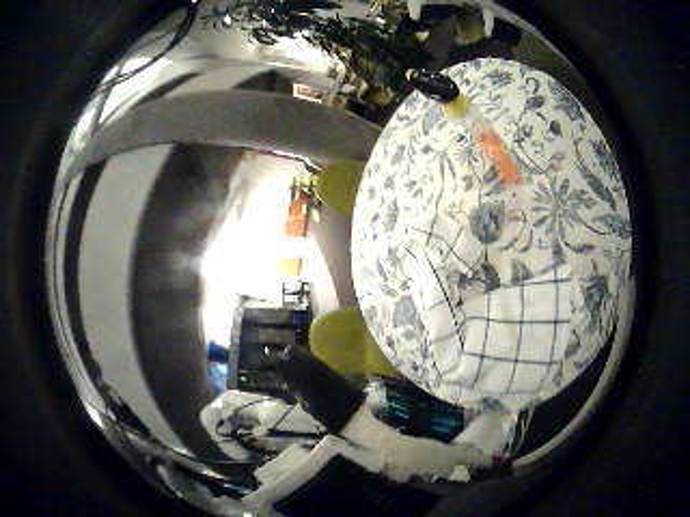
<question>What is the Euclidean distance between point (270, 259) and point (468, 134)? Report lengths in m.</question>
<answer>About 4.894 meters.</answer>
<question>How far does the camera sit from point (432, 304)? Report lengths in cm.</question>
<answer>Estimated at 25.9 centimeters.</answer>
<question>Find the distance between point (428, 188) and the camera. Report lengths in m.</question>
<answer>0.379 meters from the camera.</answer>
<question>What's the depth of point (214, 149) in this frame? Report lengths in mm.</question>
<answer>Its depth is about 1722 millimeters.</answer>
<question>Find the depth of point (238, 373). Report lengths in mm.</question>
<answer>Point (238, 373) sits about 2605 millimeters away.</answer>
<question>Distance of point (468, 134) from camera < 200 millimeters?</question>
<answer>no</answer>
